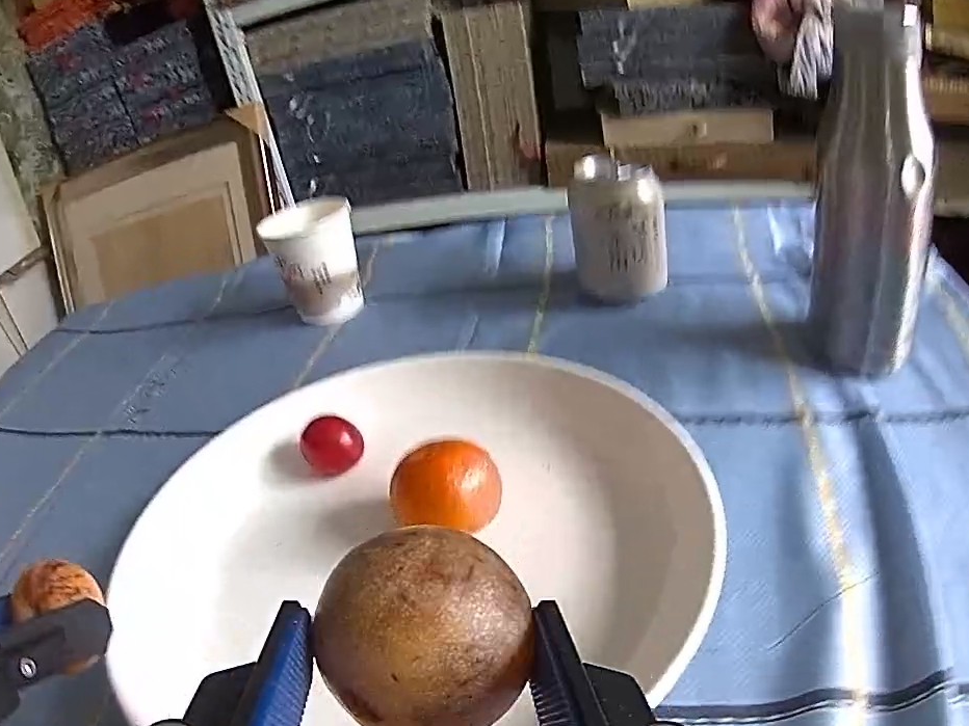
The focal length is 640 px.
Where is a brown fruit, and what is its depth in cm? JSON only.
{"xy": [420, 622], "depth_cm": 10.5}
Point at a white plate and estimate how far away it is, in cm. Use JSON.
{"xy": [611, 519], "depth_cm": 26.5}
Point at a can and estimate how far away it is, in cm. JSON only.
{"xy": [617, 206], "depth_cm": 36.8}
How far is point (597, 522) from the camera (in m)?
0.268
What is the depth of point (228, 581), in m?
0.290
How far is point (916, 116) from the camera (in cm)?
21.2
